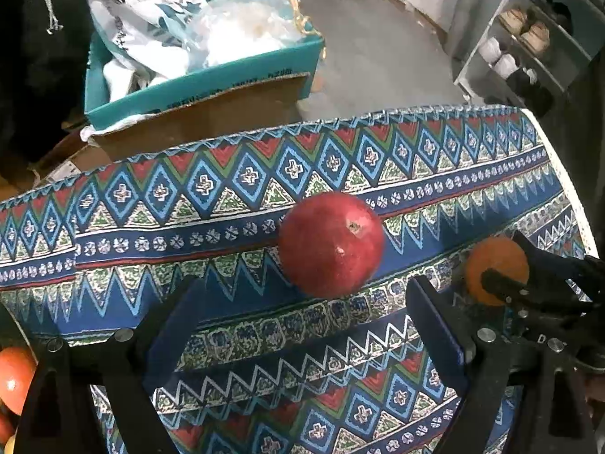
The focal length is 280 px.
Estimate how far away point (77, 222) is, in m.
0.161
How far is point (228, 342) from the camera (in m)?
0.168
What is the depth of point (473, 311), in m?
0.209
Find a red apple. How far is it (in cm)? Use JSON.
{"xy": [331, 244], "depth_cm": 15.2}
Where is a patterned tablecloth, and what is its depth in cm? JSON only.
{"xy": [226, 186], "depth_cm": 21.0}
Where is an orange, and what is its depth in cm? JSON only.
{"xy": [497, 262], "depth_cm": 18.3}
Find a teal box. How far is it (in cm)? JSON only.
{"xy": [217, 83], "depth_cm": 32.7}
